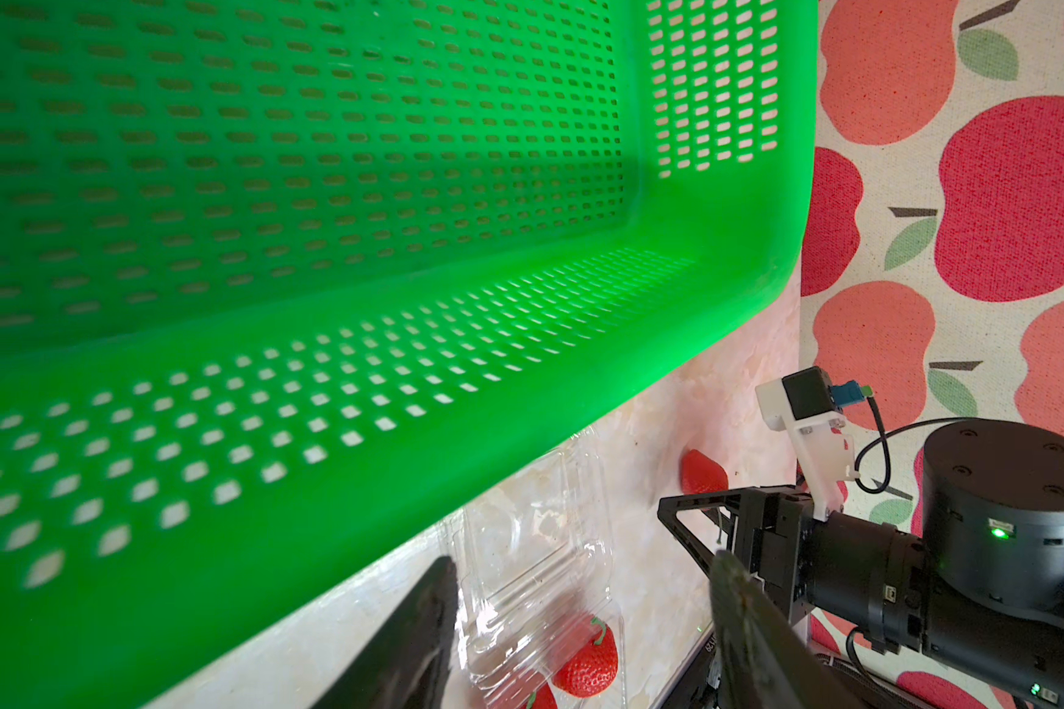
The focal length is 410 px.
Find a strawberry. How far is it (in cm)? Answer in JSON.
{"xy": [587, 674], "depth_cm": 23.5}
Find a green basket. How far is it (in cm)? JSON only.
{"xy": [384, 219], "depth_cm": 16.1}
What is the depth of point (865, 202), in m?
0.51
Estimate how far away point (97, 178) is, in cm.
11.0
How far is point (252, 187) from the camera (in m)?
0.13
